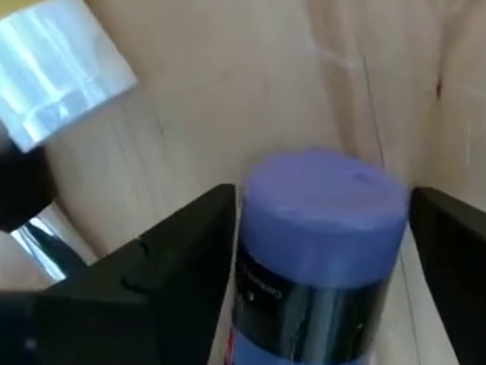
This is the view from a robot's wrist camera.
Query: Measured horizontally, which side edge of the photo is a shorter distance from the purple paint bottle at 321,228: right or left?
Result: Right.
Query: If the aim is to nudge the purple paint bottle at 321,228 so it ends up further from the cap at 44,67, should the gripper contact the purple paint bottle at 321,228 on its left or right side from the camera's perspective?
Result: Left.
